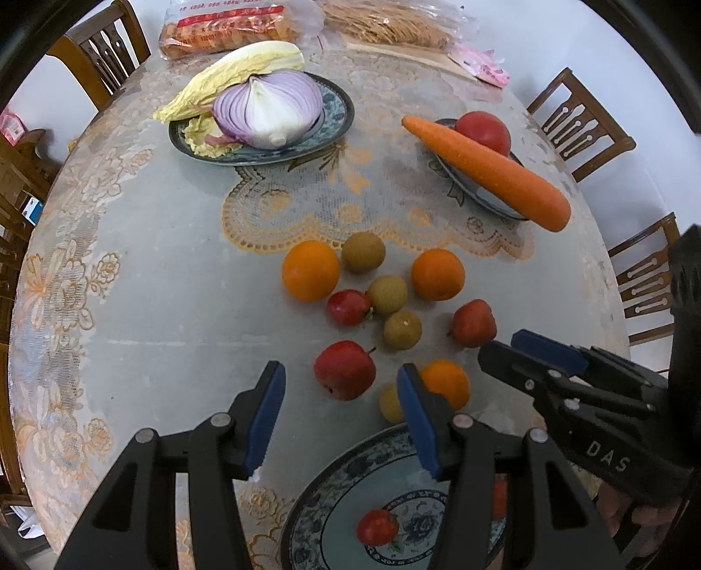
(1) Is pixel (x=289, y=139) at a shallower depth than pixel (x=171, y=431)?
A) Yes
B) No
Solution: B
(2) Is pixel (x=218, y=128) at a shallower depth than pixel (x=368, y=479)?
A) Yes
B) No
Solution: B
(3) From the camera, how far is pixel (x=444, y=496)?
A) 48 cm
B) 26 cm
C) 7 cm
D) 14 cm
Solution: D
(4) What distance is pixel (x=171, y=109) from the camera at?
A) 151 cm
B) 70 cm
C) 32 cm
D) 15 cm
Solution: D
